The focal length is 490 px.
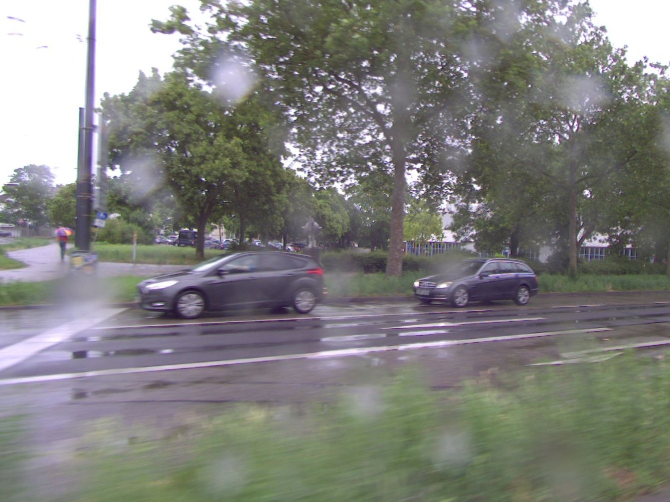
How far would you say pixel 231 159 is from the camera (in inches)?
1432

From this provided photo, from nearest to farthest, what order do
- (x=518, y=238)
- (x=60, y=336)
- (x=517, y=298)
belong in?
(x=60, y=336), (x=517, y=298), (x=518, y=238)

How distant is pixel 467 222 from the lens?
4320 centimetres

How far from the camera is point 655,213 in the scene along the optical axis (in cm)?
3379

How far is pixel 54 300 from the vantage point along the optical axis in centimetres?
1203

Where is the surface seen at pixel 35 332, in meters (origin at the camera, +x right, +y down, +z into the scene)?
(-4.65, 1.23, 8.10)

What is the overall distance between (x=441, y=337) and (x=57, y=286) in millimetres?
10070

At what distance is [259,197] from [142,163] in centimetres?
725

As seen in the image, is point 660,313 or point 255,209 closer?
point 660,313

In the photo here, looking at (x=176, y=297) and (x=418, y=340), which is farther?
(x=176, y=297)

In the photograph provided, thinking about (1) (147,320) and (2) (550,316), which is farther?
(2) (550,316)

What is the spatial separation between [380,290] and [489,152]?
29.9ft

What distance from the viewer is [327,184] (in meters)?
24.1

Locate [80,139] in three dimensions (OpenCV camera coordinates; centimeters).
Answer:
(-704, -299, 1443)

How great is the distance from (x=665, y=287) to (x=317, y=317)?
80.0ft

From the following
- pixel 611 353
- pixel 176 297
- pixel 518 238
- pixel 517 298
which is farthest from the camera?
pixel 518 238

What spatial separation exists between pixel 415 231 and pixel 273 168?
113ft

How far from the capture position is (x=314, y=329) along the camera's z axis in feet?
29.4

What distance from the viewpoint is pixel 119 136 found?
31.8 metres

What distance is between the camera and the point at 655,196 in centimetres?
2966

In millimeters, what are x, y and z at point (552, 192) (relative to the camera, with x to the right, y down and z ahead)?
(13332, -3423, 28990)

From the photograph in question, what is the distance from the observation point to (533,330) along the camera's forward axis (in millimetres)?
9404

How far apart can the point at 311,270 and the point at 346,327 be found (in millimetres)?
3066
